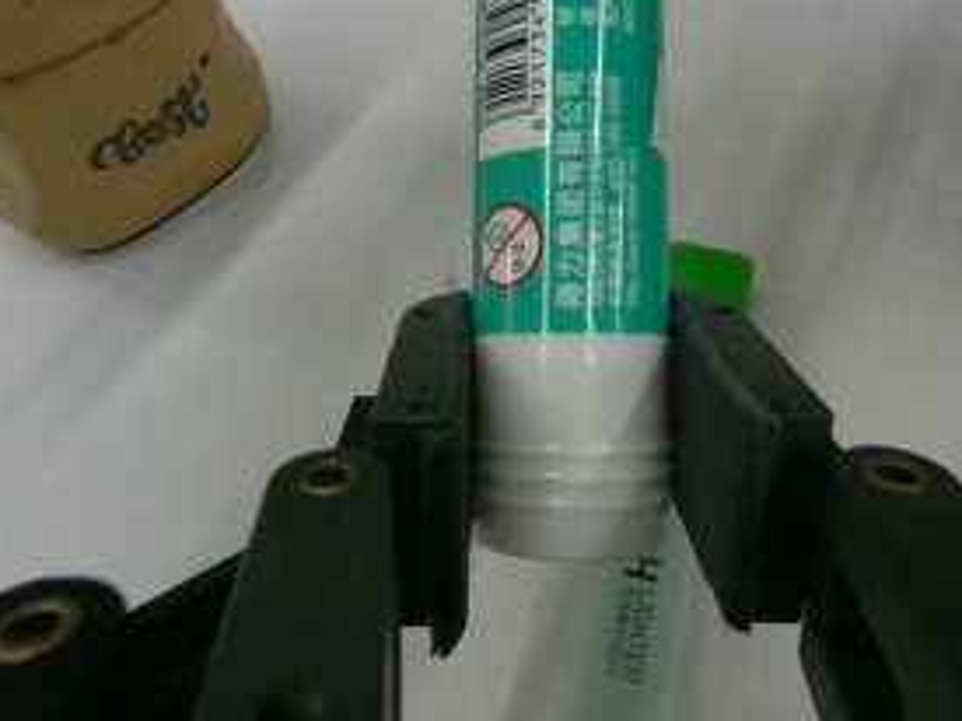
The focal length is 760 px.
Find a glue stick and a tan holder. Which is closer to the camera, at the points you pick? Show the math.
Glue stick: at (568, 194), depth ≈ 7.6 cm
Tan holder: at (92, 96), depth ≈ 17.3 cm
Compare the depths: 7.6 < 17.3
Closer to the camera: glue stick
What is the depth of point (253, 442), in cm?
17.7
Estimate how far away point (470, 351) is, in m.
0.08
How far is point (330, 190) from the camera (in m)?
0.22
